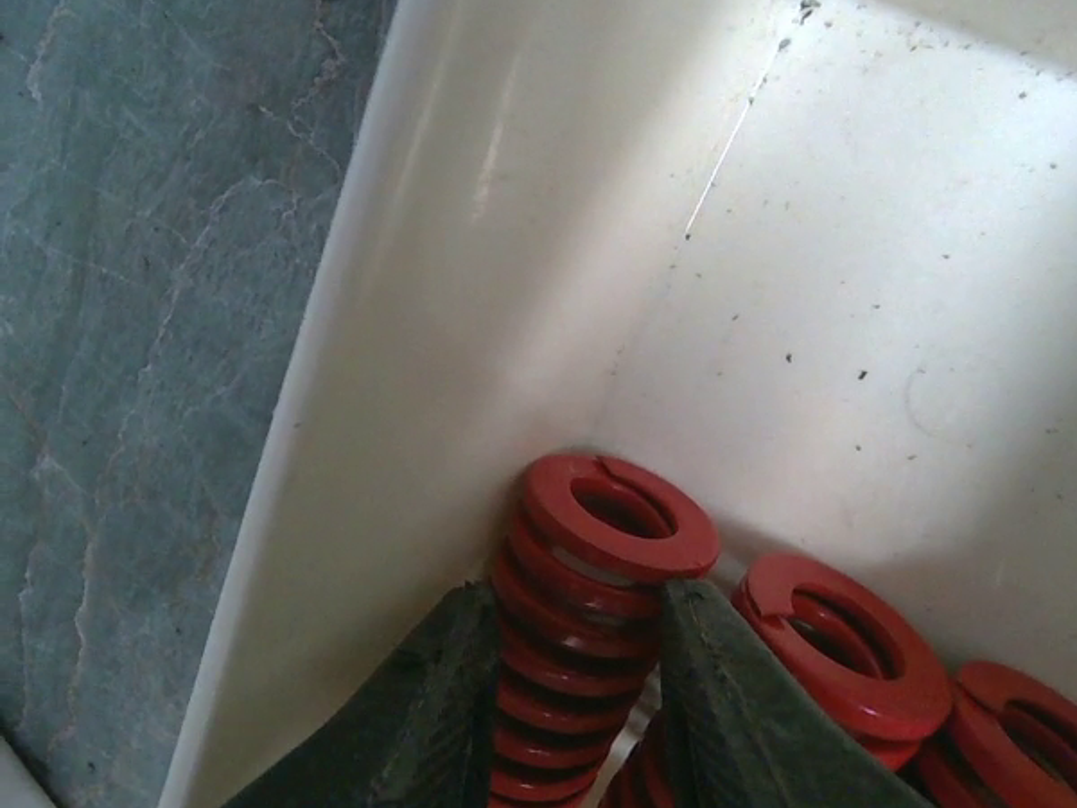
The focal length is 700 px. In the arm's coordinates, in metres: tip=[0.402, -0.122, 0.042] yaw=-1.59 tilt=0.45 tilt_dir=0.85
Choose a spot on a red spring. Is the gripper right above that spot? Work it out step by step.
Red spring: pixel (560, 636)
Where the gripper would land: (593, 649)
Offset right in the picture ≈ -0.004 m
Offset up in the picture ≈ 0.002 m
Picture right, in the arm's axes = (cos(yaw), sin(yaw)) = (cos(-1.59), sin(-1.59)) = (-0.019, -1.000)
Picture up, in the arm's axes = (-sin(yaw), cos(yaw)) = (1.000, -0.019)
Move = offset right * picture right + offset up * picture up = -0.004 * (-0.019, -1.000) + 0.002 * (1.000, -0.019) = (0.002, 0.004) m
Target = tip + move = (0.402, -0.122) + (0.002, 0.004) = (0.404, -0.118) m
Length of the move = sqrt(0.002^2 + 0.004^2) = 0.004 m
Lined up (within 0.02 m)? 0.004 < 0.02, so yes
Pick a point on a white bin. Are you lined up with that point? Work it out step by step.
White bin: pixel (808, 259)
Where the gripper would land: (593, 649)
Offset right in the picture ≈ 0.025 m
Offset up in the picture ≈ 0.052 m
Picture right, in the arm's axes = (cos(yaw), sin(yaw)) = (cos(-1.59), sin(-1.59)) = (-0.019, -1.000)
Picture up, in the arm's axes = (-sin(yaw), cos(yaw)) = (1.000, -0.019)
Move = offset right * picture right + offset up * picture up = 0.025 * (-0.019, -1.000) + 0.052 * (1.000, -0.019) = (0.052, -0.026) m
Target = tip + move = (0.402, -0.122) + (0.052, -0.026) = (0.454, -0.148) m
Length of the move = sqrt(0.052^2 + (-0.026)^2) = 0.058 m
Lined up (within 0.02 m)? 0.058 >= 0.02, so no
